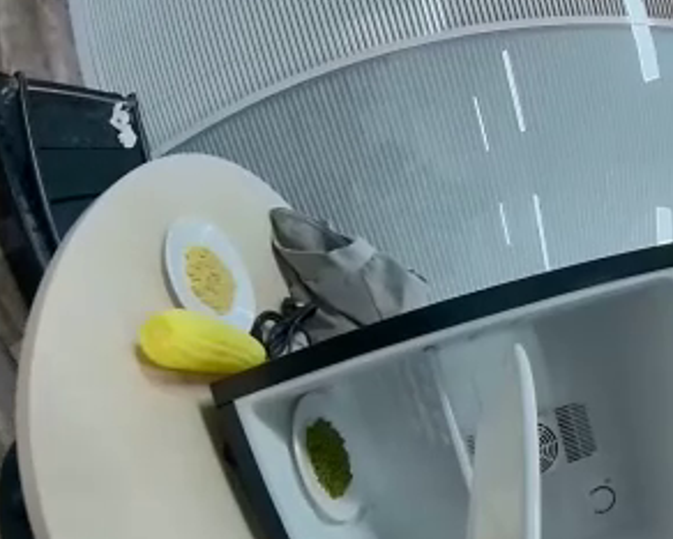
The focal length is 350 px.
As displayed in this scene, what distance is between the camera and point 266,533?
0.27 m

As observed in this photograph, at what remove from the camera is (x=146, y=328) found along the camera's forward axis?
0.28m

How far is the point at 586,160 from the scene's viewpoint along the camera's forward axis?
3.557ft

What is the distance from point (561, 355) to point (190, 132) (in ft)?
4.43

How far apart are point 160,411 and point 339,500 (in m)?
0.21

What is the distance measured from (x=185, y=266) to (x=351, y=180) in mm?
946

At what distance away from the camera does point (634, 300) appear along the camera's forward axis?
0.875ft

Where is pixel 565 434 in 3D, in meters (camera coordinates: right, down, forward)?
(0.305, 0.213, 0.363)

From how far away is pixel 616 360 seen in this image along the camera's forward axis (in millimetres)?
319

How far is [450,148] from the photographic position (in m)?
1.18

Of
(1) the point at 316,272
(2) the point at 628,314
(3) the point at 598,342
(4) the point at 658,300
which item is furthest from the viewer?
(1) the point at 316,272

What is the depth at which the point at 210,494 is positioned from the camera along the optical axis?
0.28 meters

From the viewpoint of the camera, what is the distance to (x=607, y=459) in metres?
0.33

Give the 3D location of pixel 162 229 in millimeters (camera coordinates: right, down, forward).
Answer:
(-177, -47, 380)

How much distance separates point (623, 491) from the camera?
1.005 feet

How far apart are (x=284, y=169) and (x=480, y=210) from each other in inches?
26.92

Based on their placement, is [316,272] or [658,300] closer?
[658,300]

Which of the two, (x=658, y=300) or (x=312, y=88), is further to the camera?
(x=312, y=88)

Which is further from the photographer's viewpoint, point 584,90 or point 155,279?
point 584,90

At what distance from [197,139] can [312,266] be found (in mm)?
956

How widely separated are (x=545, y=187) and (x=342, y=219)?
725 millimetres

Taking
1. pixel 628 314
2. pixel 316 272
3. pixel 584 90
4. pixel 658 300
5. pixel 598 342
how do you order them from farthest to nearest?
pixel 584 90 → pixel 316 272 → pixel 598 342 → pixel 628 314 → pixel 658 300

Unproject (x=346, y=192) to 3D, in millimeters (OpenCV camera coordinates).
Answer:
(30, -264, 1274)
